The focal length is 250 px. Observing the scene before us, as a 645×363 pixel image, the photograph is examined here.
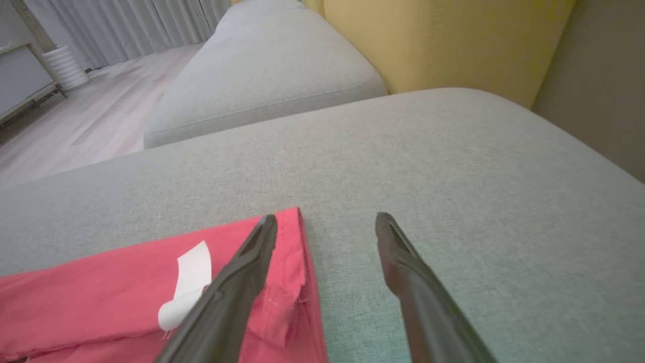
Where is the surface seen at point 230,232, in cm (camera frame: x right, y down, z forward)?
(-7.2, 2.4, 19.1)

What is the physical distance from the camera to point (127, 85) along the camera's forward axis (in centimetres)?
212.2

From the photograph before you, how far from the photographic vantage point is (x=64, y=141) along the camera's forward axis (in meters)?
1.45

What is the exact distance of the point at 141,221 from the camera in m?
0.23

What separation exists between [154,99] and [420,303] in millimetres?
2161

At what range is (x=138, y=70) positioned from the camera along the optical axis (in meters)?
2.45

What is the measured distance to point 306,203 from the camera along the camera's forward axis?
0.714 feet

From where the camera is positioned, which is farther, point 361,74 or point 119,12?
point 119,12

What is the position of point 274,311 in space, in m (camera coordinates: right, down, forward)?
(-0.027, 0.063, 0.141)

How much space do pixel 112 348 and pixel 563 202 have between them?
333 mm

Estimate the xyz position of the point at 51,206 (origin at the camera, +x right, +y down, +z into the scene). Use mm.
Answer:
(-321, 6, 279)

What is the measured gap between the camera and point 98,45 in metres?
2.85

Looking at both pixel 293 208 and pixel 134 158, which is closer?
pixel 293 208

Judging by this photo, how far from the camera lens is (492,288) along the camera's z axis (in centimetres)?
15.2

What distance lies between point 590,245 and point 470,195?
0.08 meters

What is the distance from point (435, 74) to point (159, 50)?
3773 mm

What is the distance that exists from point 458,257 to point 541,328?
5.7 centimetres

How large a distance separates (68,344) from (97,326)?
0.02m

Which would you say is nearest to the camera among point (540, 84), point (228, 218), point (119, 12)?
point (228, 218)

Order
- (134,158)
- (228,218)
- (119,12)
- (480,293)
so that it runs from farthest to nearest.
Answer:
(119,12), (134,158), (228,218), (480,293)

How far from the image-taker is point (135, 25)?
9.217ft

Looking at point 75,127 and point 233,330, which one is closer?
point 233,330

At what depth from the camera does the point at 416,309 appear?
0.223ft
